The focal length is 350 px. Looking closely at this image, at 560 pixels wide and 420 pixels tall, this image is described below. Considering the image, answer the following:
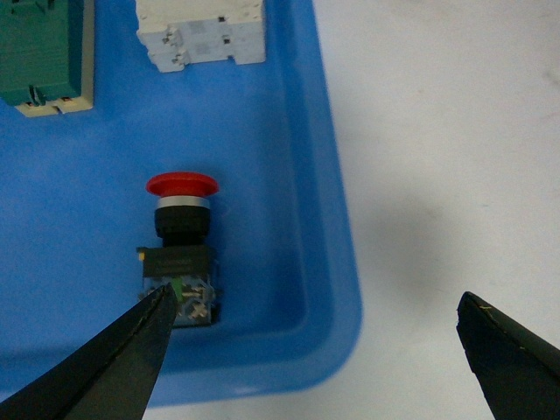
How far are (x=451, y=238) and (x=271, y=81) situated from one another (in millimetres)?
152

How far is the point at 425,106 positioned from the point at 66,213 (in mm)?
239

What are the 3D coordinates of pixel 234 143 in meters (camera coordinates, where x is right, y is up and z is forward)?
(-0.029, 0.046, 0.221)

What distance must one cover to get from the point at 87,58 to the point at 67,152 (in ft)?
0.208

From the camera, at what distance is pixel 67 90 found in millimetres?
206

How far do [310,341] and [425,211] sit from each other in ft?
0.353

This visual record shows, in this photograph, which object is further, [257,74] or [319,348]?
[257,74]

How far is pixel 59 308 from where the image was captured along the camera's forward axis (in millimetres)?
193

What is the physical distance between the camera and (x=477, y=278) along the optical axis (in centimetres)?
20.0

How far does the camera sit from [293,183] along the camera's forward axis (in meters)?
0.212

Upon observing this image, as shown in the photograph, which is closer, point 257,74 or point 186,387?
point 186,387

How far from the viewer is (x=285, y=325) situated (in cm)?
18.3

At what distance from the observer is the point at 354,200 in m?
0.214

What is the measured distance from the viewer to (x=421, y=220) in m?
0.210

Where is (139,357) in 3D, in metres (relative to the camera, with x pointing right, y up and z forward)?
(-0.033, -0.033, 0.081)

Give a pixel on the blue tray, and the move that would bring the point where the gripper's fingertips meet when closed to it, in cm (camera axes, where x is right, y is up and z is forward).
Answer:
(289, 176), offset (-0.3, 4.5, 11.3)

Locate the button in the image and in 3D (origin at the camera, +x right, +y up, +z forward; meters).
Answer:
[181, 241], at (-0.049, -0.013, 0.173)

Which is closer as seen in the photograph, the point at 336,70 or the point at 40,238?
the point at 40,238

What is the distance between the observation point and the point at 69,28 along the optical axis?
0.210 m
